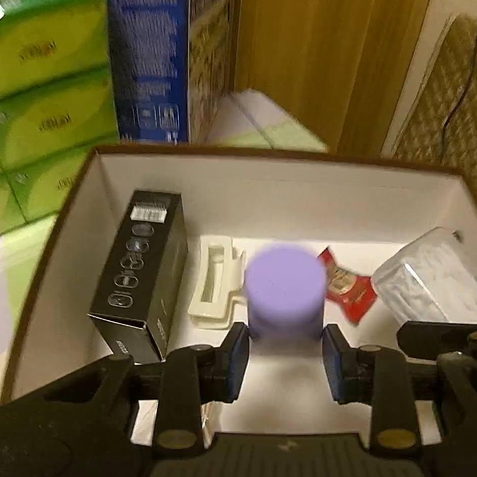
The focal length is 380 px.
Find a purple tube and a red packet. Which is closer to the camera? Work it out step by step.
Purple tube: pixel (285, 290), depth ≈ 12.7 cm
Red packet: pixel (348, 288), depth ≈ 33.2 cm
Compare the depths: 12.7 < 33.2
Answer: purple tube
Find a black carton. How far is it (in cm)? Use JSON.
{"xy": [139, 273], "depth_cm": 25.0}
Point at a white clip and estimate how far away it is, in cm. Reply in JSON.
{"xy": [215, 282], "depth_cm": 32.4}
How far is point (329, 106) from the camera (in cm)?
75.7
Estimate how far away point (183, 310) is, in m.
0.322
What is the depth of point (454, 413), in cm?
7.1
